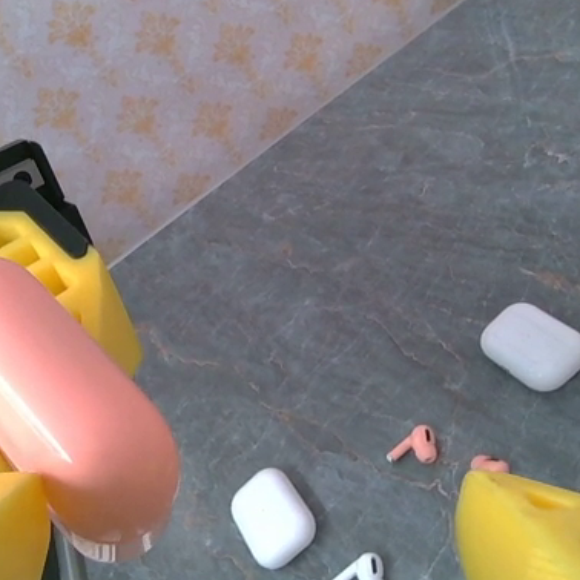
If the pink case at 56,404 were pushed a little toward the left edge of the frame, would it get farther from the centre?
yes
Which side of the image is free of the pink case at 56,404, left or right?
right
